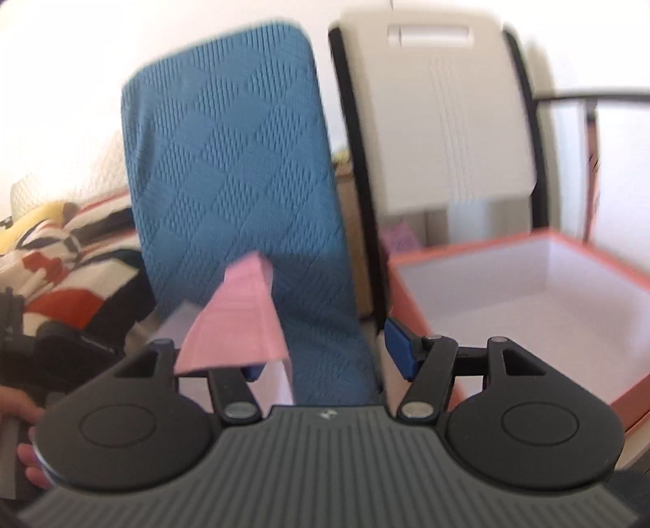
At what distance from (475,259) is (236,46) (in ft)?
1.68

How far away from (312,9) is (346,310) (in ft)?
3.89

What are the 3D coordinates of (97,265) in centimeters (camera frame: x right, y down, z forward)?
(-44.7, 3.3, 45.2)

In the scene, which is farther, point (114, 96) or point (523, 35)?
point (114, 96)

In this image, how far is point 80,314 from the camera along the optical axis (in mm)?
322

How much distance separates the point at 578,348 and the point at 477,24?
0.53 meters

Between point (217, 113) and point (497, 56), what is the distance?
0.47 metres

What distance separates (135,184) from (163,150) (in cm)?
7.7

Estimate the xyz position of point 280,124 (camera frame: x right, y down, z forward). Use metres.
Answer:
(-0.073, -0.180, 0.413)

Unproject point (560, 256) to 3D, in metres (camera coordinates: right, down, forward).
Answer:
(0.398, 0.016, 0.410)

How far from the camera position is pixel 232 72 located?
391mm

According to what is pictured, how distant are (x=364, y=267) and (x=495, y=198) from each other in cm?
24.6

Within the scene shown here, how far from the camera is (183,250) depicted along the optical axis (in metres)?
0.46

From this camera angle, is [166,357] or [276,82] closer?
[166,357]

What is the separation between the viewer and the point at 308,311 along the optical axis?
470 mm

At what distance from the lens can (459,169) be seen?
0.43 meters

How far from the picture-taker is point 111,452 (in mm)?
34

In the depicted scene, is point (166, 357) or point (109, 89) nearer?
point (166, 357)

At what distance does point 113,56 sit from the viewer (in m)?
0.95

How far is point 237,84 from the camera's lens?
0.40m

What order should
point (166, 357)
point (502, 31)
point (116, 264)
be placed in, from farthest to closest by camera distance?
point (116, 264)
point (502, 31)
point (166, 357)

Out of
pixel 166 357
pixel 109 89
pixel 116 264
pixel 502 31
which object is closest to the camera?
pixel 166 357

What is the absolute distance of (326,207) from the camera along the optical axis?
43.6 centimetres
